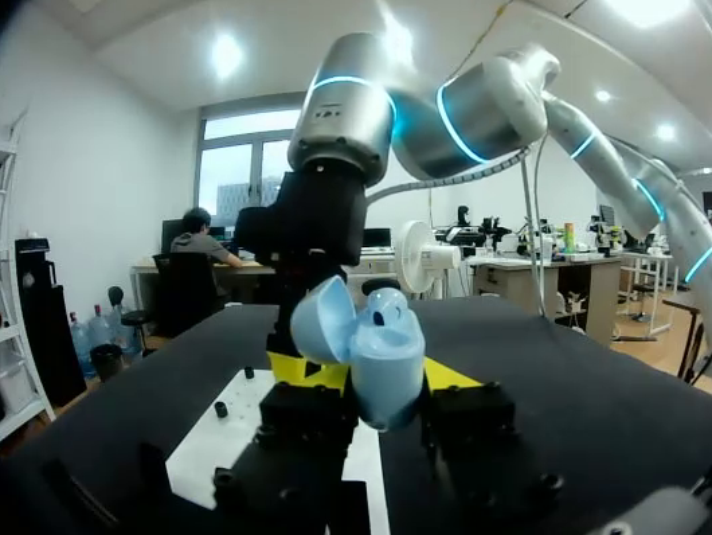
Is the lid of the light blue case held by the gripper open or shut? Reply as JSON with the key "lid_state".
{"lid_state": "open"}
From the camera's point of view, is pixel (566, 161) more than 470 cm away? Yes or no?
no
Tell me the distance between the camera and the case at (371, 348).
The camera is 9 cm from the case at (371, 348).
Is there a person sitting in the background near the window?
Yes, there is.
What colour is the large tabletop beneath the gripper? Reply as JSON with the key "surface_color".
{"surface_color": "black"}
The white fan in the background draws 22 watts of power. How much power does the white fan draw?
22 watts
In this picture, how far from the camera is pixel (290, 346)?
Close to 19 cm.
